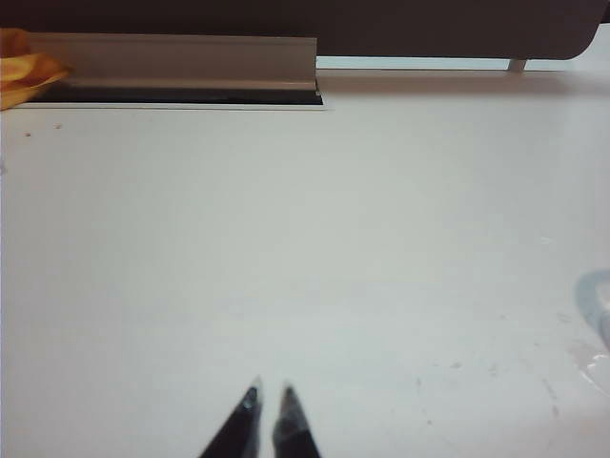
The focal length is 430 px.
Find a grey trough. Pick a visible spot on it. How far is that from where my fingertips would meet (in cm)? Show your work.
Where the fingertips would meet: pixel (270, 403), depth: about 9.5 cm
Grey trough: pixel (180, 61), depth: about 58.6 cm
Ahead = object depth - fingertip depth = 58.6 - 9.5 = 49.1 cm
Right of the fingertips: about -16.9 cm
Down from the fingertips: about -26.5 cm
Distance = sqrt(ahead^2 + right^2 + down^2) = sqrt(49.1^2 + (-16.9)^2 + (-26.5)^2) = 58.3 cm
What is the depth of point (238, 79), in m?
0.594
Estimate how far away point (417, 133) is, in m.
0.479
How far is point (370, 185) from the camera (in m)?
0.389
